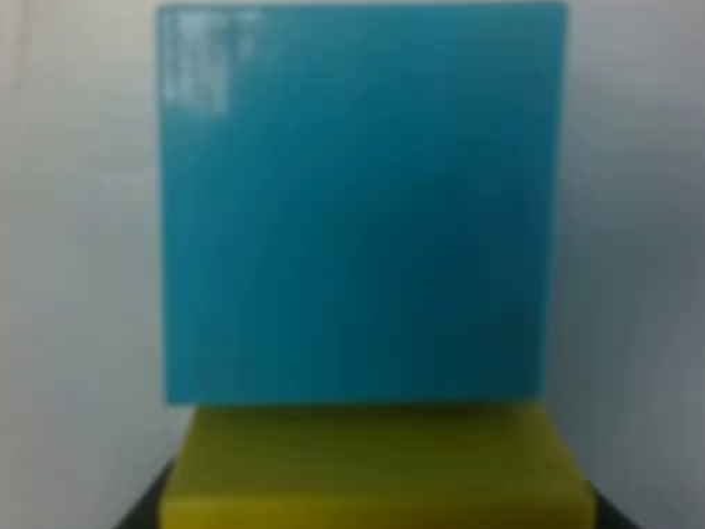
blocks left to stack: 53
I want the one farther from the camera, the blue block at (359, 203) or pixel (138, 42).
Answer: Pixel (138, 42) is more distant.
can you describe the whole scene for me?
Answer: a shiny blue square block fills most of the view, with a yellow block right below it at the bottom edge. the background is a plain pale grey surface, and the picture is quite blurry. there are small dark bits at the bottom on either side of the yellow block.
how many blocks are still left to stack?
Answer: there are 53 blocks left to stack.
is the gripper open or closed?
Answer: can't tell, the jaws aren't clearly in view
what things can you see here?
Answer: a blue block and a yellow block
